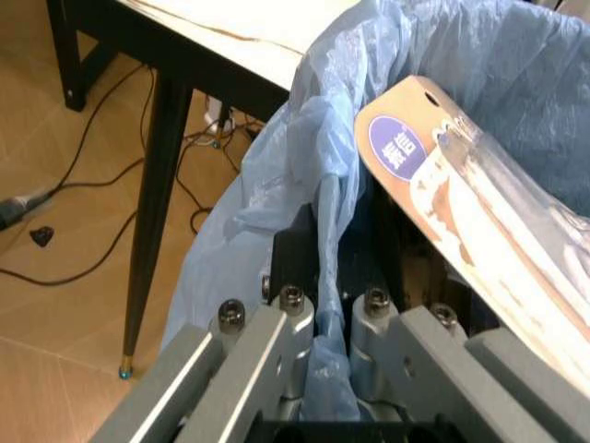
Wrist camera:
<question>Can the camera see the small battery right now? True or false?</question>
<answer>false</answer>
<question>What is the depth value of the light-blue bag at (x=304, y=156)? A rough figure will do. Reply in plain English.</question>
<answer>About 4 in.</answer>
